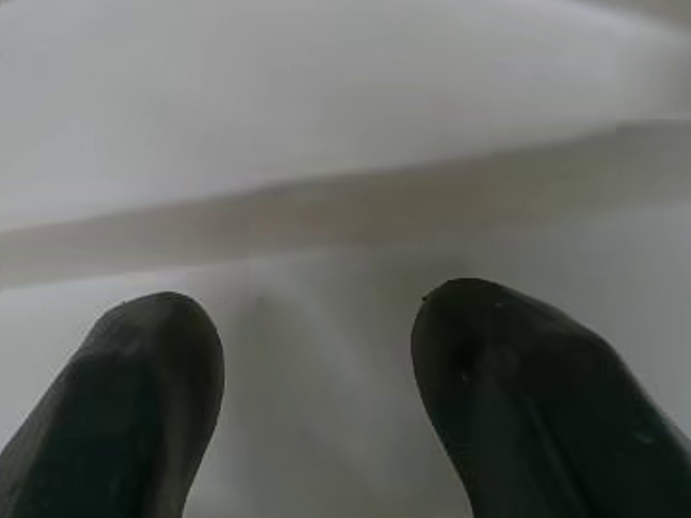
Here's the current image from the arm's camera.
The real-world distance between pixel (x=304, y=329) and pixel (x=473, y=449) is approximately 48 millimetres.
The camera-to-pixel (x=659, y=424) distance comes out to 68 millimetres.
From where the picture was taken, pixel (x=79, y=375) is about 72 millimetres away.
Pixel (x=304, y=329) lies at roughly 126 millimetres from the camera.
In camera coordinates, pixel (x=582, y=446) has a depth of 65 millimetres.
